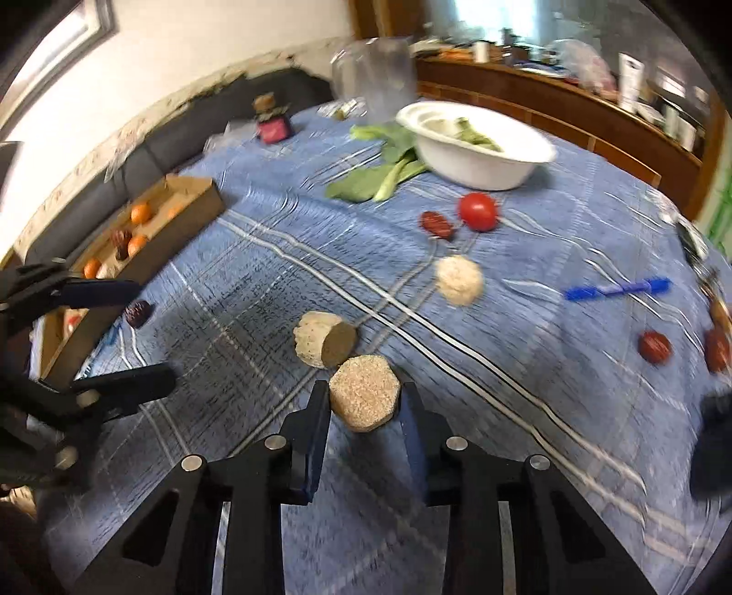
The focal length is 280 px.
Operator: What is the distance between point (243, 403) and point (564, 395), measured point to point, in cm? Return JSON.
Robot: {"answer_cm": 17.6}
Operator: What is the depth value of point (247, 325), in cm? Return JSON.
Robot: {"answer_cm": 17.4}
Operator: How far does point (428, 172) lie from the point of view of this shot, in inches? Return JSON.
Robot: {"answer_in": 9.8}
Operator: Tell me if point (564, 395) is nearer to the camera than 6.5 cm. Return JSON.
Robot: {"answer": false}
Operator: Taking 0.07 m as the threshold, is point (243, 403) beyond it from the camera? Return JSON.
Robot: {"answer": true}
